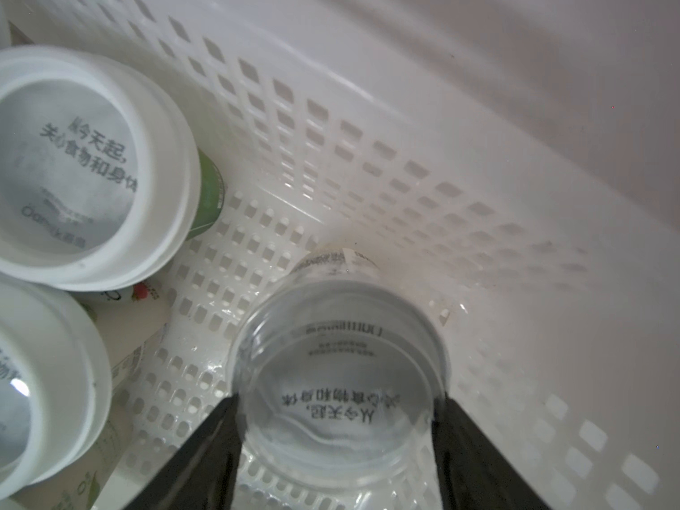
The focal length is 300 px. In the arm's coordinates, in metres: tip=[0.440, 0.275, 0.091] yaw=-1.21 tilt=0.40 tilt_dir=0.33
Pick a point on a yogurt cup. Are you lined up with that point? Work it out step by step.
Yogurt cup: at (337, 349)
Going straight down, the gripper lands at: (333, 414)
Gap right in the picture ≈ 0.001 m
Gap up in the picture ≈ 0.024 m
Picture right, in the arm's axes = (cos(yaw), sin(yaw)) = (cos(-1.21), sin(-1.21)) = (0.353, -0.936)
Picture up, in the arm's axes = (-sin(yaw), cos(yaw)) = (0.936, 0.353)
Move = gap right · picture right + gap up · picture up = 0.001 · (0.353, -0.936) + 0.024 · (0.936, 0.353) = (0.023, 0.008) m
Target = tip + move = (0.440, 0.275) + (0.023, 0.008) = (0.463, 0.283) m
Length of the move = √(0.023² + 0.008²) = 0.024 m
Lined up (within 0.02 m)? 0.024 ≥ 0.02, so no
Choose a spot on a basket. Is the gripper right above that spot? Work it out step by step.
Basket: at (389, 162)
Going straight down, the gripper lands at: (333, 414)
Gap right in the picture ≈ 0.017 m
Gap up in the picture ≈ 0.074 m
Picture right, in the arm's axes = (cos(yaw), sin(yaw)) = (cos(-1.21), sin(-1.21)) = (0.353, -0.936)
Picture up, in the arm's axes = (-sin(yaw), cos(yaw)) = (0.936, 0.353)
Move = gap right · picture right + gap up · picture up = 0.017 · (0.353, -0.936) + 0.074 · (0.936, 0.353) = (0.075, 0.010) m
Target = tip + move = (0.440, 0.275) + (0.075, 0.010) = (0.515, 0.285) m
Length of the move = √(0.075² + 0.010²) = 0.076 m
Lined up (within 0.02 m)? 0.076 ≥ 0.02, so no
